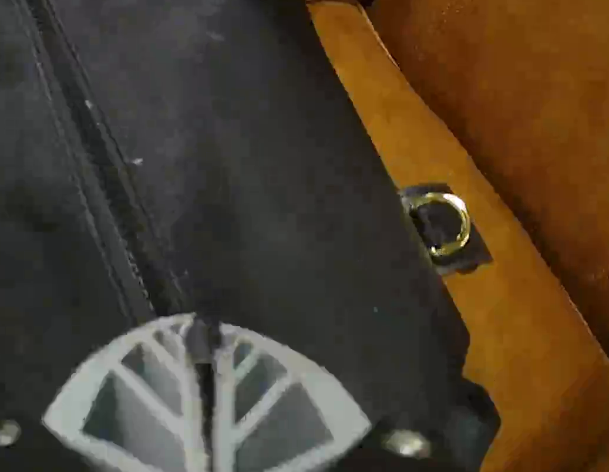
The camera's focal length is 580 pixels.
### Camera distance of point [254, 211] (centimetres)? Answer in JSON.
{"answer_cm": 17.4}

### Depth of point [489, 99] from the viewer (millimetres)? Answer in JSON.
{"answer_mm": 564}

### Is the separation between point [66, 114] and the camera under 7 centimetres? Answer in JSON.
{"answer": false}

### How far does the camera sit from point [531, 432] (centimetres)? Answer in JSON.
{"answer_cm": 45.9}

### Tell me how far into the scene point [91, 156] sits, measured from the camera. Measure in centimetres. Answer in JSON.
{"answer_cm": 17.0}

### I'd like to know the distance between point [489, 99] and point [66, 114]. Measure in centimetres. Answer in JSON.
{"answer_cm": 47.6}

